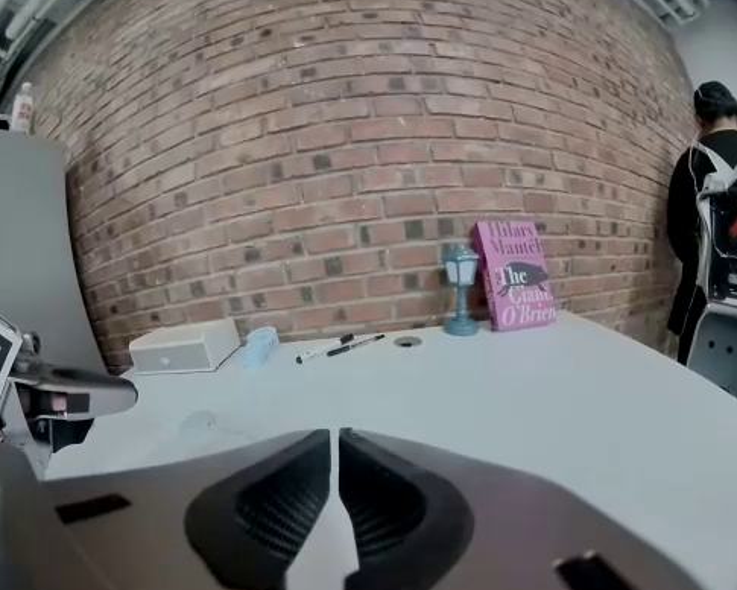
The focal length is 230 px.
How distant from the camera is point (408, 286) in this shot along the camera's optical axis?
54.6 cm

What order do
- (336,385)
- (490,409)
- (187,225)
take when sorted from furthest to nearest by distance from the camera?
(187,225) → (336,385) → (490,409)

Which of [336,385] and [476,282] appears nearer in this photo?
[336,385]

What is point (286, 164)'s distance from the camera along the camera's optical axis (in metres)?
0.464

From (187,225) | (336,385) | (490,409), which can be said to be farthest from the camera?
(187,225)

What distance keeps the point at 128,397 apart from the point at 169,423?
6.28 inches

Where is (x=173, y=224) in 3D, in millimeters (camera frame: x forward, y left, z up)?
(454, 485, 195)

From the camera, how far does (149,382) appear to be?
1.129ft

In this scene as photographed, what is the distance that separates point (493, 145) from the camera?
0.497 meters

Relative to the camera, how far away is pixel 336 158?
474mm

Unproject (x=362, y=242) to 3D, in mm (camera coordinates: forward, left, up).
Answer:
(516, 12, 119)

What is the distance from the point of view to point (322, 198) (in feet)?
1.602

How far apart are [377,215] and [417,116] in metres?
0.257

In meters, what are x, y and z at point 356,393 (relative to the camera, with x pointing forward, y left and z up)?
(0.316, 0.015, -0.143)

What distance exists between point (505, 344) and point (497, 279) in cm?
14.4

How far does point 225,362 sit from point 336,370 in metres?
0.267

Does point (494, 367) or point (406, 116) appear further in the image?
point (406, 116)

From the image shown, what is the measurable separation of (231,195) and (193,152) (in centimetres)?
16.5

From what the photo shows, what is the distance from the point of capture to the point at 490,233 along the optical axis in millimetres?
499

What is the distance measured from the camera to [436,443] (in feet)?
0.703

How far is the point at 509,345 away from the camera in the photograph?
0.408 m

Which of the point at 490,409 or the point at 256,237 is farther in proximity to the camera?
the point at 256,237

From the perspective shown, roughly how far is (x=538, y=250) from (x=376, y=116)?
48.0cm
